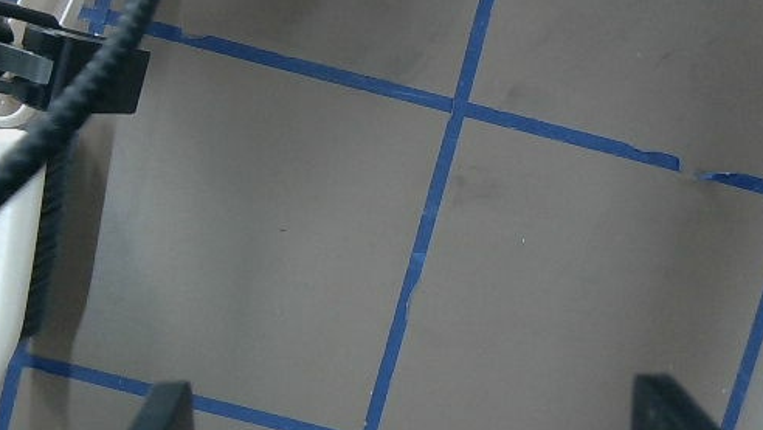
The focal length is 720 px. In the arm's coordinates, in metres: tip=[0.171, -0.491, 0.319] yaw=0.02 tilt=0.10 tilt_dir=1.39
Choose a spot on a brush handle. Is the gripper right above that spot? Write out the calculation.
Brush handle: at (2, 246)
Going straight down, the gripper lands at: (368, 219)
Offset right in the image ≈ -0.218 m
Offset up in the image ≈ -0.004 m
Image right, in the arm's axes = (cos(yaw), sin(yaw)) = (cos(0.02), sin(0.02)) = (1.000, 0.020)
Image up, in the arm's axes = (-sin(yaw), cos(yaw)) = (-0.020, 1.000)
Move = offset right · image right + offset up · image up = -0.218 · (1.000, 0.020) + (-0.004) · (-0.020, 1.000) = (-0.218, -0.008) m
New position = tip + move = (0.171, -0.491) + (-0.218, -0.008) = (-0.047, -0.499) m
Length of the move = √((-0.218)² + (-0.008)²) = 0.218 m
Lined up (within 0.02 m)? 0.218 ≥ 0.02, so no
